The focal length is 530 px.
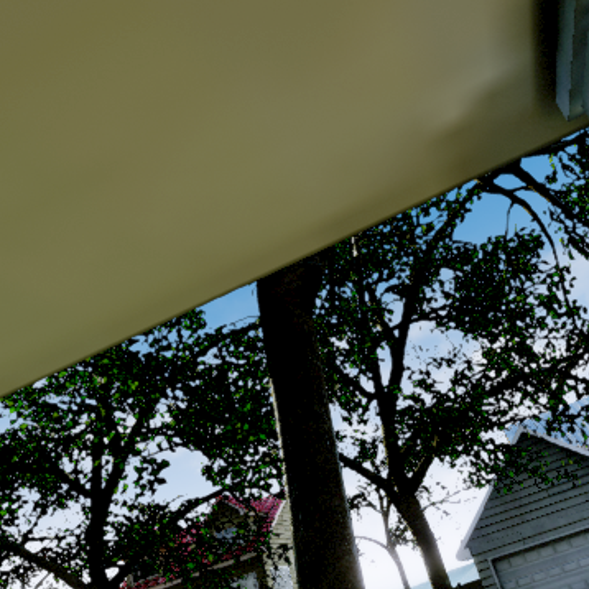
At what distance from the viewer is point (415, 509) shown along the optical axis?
14.4m

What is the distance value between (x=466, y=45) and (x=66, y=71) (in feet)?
1.50

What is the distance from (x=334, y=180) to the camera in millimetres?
833

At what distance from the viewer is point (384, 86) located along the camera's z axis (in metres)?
0.72

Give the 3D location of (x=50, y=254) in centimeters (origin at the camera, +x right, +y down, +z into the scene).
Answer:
(-34, -5, 84)

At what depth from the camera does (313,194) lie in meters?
0.85

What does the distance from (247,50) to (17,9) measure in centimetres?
21

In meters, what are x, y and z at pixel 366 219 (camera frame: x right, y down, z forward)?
(0.13, -0.12, 0.92)

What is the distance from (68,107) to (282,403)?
508cm

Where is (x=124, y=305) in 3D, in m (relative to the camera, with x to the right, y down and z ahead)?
(-0.29, 0.03, 0.98)

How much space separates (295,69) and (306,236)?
0.97ft

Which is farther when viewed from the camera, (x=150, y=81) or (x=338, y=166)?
(x=338, y=166)

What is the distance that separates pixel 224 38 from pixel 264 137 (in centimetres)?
14

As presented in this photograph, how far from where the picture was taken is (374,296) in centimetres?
1892

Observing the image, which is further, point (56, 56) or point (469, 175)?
point (469, 175)

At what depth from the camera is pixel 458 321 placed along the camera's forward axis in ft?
51.1

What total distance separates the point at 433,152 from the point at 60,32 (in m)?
0.49

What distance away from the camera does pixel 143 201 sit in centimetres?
80

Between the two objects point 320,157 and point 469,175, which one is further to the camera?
point 469,175

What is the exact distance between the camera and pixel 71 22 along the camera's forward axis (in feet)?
1.96

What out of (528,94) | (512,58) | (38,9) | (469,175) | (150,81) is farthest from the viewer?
(469,175)

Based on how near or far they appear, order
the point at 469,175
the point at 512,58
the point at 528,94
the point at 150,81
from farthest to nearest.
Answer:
the point at 469,175
the point at 528,94
the point at 512,58
the point at 150,81

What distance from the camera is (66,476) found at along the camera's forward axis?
1882 centimetres
